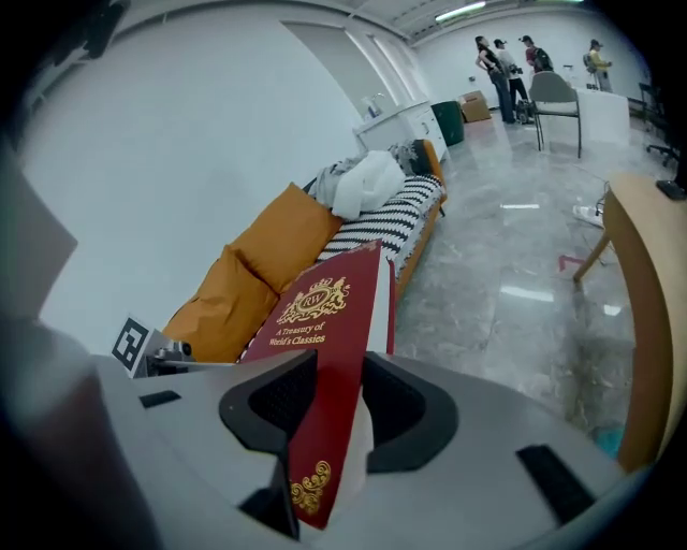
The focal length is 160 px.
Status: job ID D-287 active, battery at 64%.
- Kindly provide the distance between the cover at (327,356) and the spot at (465,239). (Unit: m) Roughly is fine.
- 1.01 m
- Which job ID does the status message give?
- The job ID is D-287.
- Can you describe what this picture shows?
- A gripper holds a red book in a bright room with a sofa, orange cushions, a grey floor, and several people standing in the background.
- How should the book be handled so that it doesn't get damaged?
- Grip it firmly but gently, keeping it closed.
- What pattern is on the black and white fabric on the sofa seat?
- Zigzag stripes.
